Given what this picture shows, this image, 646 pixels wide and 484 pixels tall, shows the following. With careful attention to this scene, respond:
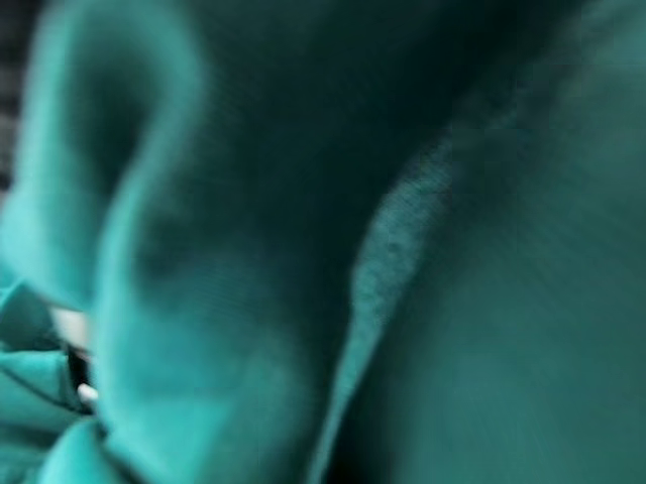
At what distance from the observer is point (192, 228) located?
0.07 metres

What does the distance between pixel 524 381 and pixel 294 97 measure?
0.07 meters

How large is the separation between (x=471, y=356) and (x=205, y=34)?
0.09 metres

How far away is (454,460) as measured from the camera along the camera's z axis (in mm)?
70

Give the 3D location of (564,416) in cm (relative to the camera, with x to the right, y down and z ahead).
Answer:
(4.7, 2.9, 5.8)

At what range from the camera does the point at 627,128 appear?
0.06 m

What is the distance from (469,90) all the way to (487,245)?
3.5cm

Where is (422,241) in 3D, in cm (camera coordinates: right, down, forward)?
(2.6, -0.4, 7.3)

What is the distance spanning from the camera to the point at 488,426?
66 millimetres

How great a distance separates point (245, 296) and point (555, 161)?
70 millimetres

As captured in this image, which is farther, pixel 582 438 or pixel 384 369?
pixel 384 369

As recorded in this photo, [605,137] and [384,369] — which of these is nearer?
[605,137]

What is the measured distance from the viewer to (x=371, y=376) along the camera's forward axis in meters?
0.08

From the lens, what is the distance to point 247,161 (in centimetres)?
6.6

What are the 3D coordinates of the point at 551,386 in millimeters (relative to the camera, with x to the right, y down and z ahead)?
(47, 25, 61)

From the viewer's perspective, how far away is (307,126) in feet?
0.21

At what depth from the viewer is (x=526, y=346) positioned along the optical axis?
0.215ft

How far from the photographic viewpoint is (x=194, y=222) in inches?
2.83

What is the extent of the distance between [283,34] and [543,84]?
0.05 metres

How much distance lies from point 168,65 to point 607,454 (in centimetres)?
11.1
